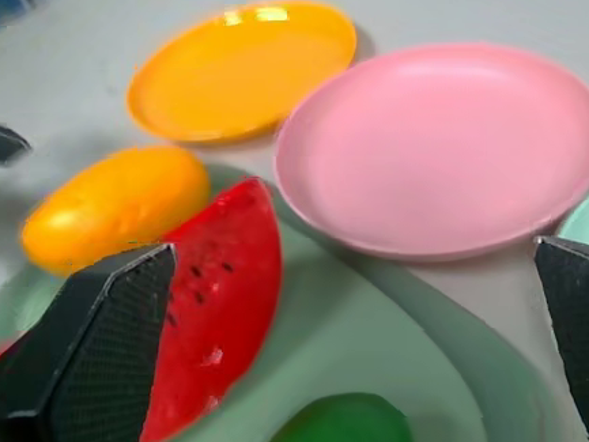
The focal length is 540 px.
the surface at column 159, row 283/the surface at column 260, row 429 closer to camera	The surface at column 159, row 283.
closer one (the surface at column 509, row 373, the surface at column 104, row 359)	The surface at column 104, row 359.
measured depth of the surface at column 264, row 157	14.3 in.
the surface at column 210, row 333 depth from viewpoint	9.3 in.
